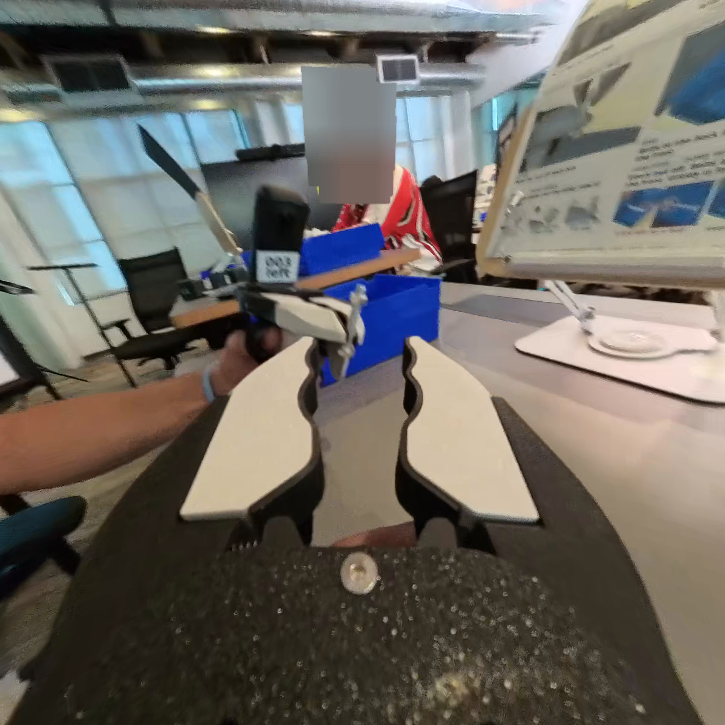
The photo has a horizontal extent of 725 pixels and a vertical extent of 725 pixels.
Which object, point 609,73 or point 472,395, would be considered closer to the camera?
point 472,395

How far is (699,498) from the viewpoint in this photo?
20.3cm

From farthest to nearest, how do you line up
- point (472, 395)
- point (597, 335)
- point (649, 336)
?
point (597, 335) → point (649, 336) → point (472, 395)

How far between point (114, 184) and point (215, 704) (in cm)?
556.9

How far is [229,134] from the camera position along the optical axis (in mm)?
4285

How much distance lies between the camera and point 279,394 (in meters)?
0.09

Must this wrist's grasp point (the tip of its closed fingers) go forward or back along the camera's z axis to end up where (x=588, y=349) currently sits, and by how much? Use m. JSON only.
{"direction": "forward", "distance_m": 0.252}

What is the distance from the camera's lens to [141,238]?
4228 mm

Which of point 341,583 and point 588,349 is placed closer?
point 341,583

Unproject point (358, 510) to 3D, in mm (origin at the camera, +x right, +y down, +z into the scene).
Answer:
(-3, 121, 249)

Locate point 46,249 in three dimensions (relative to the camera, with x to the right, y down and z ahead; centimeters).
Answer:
(-398.7, -142.3, 384.0)

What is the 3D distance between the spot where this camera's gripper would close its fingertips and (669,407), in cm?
32.2

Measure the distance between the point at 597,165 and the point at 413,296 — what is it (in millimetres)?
250

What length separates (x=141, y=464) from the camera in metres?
1.67

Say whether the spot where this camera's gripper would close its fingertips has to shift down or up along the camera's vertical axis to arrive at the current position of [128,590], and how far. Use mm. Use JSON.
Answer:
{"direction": "down", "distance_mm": 47}

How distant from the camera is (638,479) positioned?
224mm

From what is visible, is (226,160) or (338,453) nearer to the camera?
(338,453)

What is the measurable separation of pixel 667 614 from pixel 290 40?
570.5 centimetres

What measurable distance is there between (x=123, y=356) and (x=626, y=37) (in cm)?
250.3

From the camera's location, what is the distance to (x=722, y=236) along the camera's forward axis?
0.23m

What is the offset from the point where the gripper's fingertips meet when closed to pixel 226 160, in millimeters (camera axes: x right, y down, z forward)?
(-1948, -2885, 4211)

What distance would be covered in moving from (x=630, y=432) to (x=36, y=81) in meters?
5.06

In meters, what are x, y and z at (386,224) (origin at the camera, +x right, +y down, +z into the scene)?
(0.102, -0.584, 1.291)

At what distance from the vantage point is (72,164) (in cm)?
373.0

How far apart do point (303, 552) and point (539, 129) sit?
0.51 m

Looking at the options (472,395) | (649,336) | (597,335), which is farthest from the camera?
(597,335)

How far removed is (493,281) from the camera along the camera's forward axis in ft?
8.29
